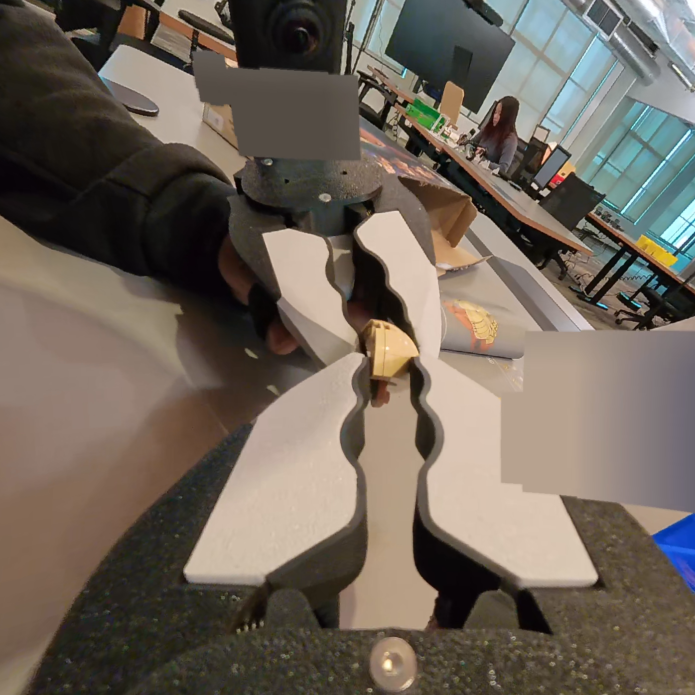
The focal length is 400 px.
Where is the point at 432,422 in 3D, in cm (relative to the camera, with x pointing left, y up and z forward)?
(-2.1, -1.8, 9.3)

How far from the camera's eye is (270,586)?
0.061 m

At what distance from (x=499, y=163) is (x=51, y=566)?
3.711 meters

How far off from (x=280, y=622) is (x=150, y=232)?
27.1cm

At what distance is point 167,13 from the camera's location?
160.4 centimetres

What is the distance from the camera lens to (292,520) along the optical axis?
7.1 cm

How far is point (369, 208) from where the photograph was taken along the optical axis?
21.7cm

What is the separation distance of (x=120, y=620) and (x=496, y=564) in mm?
57

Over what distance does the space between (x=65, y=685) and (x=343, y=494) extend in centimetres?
4.5

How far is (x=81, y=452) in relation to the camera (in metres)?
0.182

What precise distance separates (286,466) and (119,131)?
276 mm

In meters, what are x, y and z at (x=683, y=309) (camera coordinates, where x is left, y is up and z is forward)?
(-3.507, 0.382, 3.843)

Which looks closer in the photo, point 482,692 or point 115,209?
point 482,692

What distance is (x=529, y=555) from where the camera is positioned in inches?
2.38

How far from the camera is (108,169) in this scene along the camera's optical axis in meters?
0.273

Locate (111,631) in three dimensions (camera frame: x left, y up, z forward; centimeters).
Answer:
(3.2, -4.0, 5.6)

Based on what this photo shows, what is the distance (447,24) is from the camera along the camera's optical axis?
15.288 feet

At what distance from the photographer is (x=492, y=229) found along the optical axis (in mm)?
915

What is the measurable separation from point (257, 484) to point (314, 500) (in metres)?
0.012
